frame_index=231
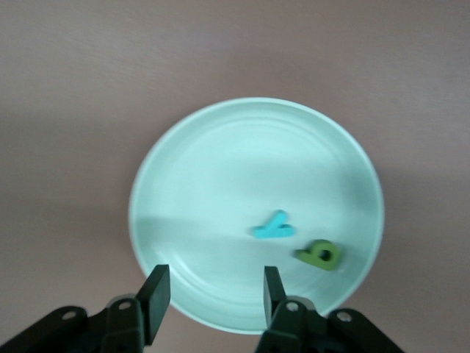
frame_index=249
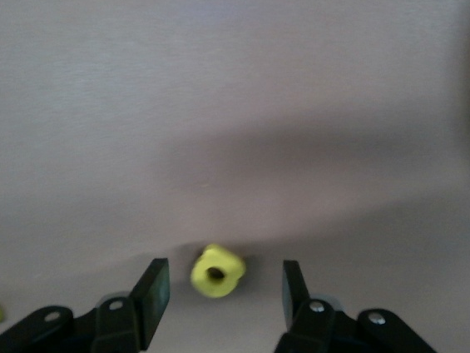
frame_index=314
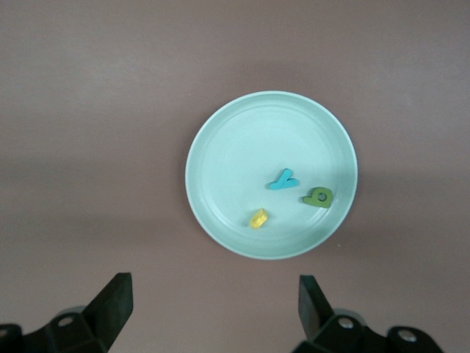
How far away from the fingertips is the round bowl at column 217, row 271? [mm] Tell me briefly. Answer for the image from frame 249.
17 mm away.

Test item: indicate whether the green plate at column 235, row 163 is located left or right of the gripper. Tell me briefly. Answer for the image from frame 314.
right

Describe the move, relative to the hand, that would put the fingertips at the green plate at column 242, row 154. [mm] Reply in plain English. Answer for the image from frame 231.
Looks like 16 mm to the right, 70 mm up and 75 mm forward.

